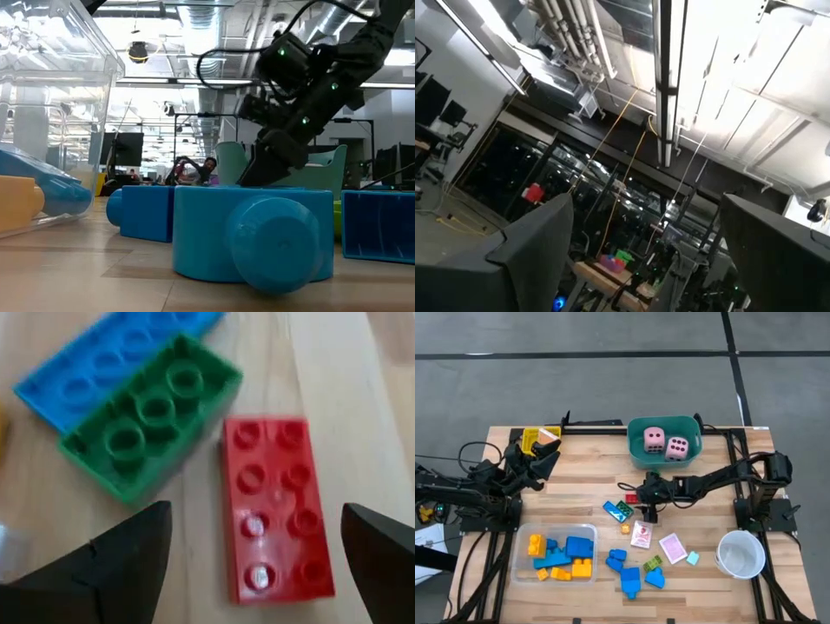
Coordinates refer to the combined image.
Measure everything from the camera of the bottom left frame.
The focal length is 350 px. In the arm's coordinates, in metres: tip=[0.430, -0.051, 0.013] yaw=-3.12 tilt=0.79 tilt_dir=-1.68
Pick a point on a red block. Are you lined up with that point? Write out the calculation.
Red block: pixel (277, 505)
Going straight down, the gripper lands at: (255, 519)
Error right in the image ~ 0.008 m
Error up in the image ~ 0.005 m
Image right, in the arm's axes = (cos(yaw), sin(yaw)) = (cos(-3.12), sin(-3.12)) = (-1.000, -0.022)
Image up, in the arm's axes = (-sin(yaw), cos(yaw)) = (0.022, -1.000)
Move = error right * image right + error up * image up = 0.008 * (-1.000, -0.022) + 0.005 * (0.022, -1.000) = (-0.008, -0.005) m
Goal = tip + move = (0.430, -0.051) + (-0.008, -0.005) = (0.422, -0.056) m
Length of the move = sqrt((-0.008)**2 + (-0.005)**2) = 0.009 m
Lined up (within 0.02 m)? 0.009 < 0.02, so yes
